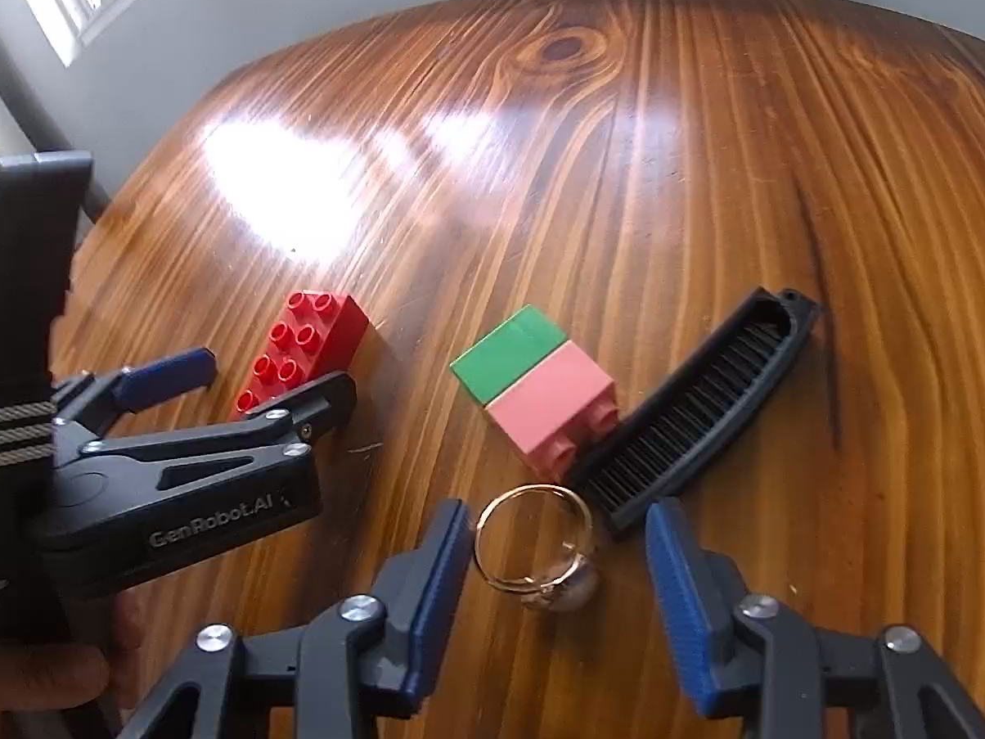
Not the length, the width: how wide is the black comb in inches? No need to be exact. Tell me briefly.
The black comb has a width of 1 in.
3 in: is the pink box at (x=559, y=405) wider than that?
Nope.
In three-dimensional space, how far apart are the pink box at (x=559, y=405) and the black comb at (x=710, y=398) in inches? No need to be exact. Answer in a sentence.
The black comb at (x=710, y=398) lies at a distance from the pink box at (x=559, y=405) of about 2 in.
What depth does the camera see the black comb at in inches? No need to be exact. Tell me briefly.
The black comb is at a depth of 6 in.
